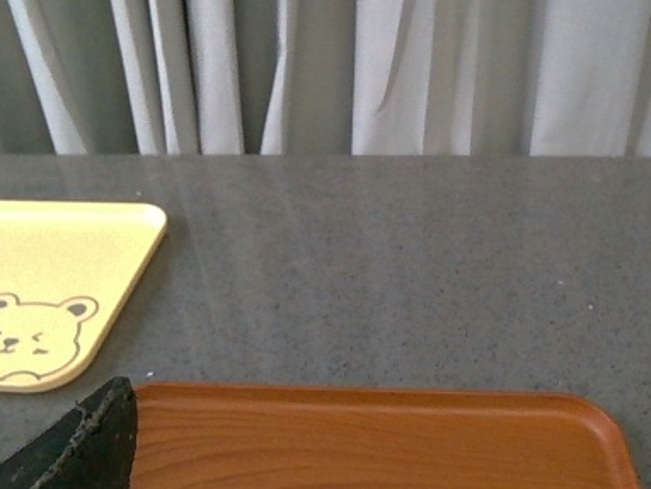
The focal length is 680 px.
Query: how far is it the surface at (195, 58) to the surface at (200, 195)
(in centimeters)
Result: My estimate is 13.7 cm.
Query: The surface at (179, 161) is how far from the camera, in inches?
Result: The surface at (179, 161) sits about 28.0 in away.
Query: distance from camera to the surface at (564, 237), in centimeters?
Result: Close to 55.9 cm.
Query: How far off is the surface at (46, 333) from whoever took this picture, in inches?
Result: Roughly 19.2 in.
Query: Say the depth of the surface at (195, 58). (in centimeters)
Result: That's 66.9 cm.
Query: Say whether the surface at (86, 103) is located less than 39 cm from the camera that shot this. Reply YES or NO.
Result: NO.
